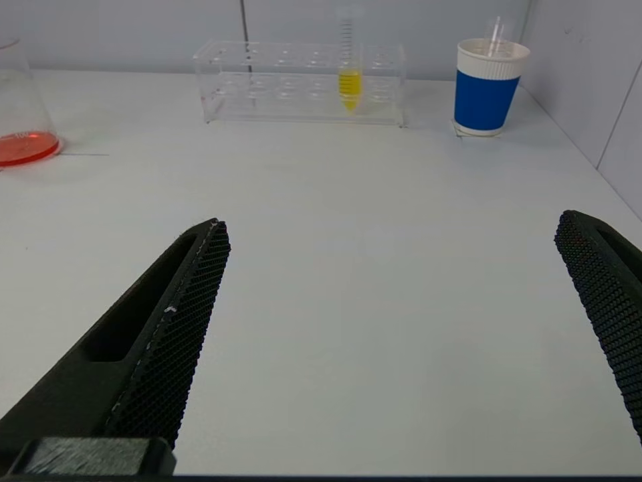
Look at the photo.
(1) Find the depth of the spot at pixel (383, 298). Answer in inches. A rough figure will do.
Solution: It's about 11in away.
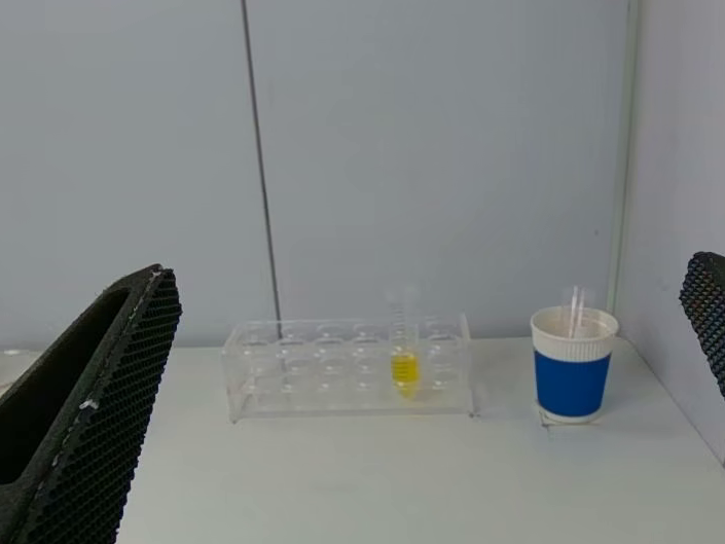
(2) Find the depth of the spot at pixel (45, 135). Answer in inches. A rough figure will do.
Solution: It's about 30in away.
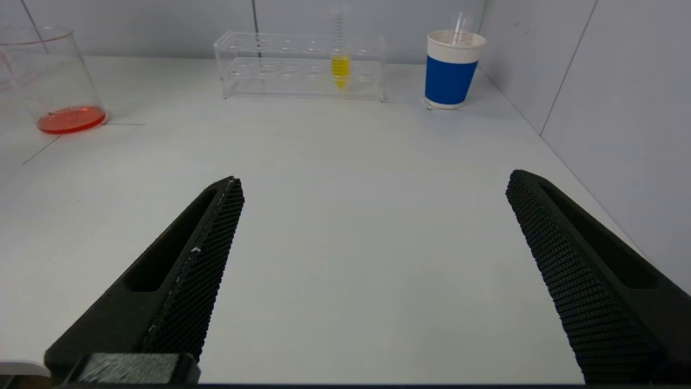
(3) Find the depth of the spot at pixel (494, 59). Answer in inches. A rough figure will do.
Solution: It's about 23in away.
